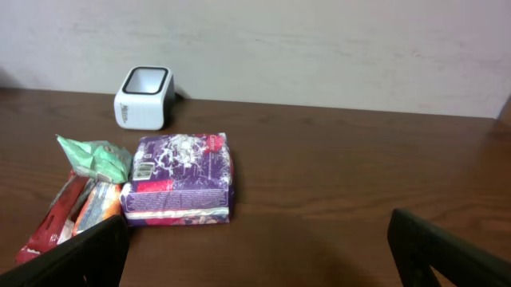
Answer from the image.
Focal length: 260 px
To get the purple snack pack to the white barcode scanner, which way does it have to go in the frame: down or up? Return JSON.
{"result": "up"}
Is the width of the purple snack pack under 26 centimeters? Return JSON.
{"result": true}
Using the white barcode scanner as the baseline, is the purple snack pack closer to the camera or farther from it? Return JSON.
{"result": "closer"}
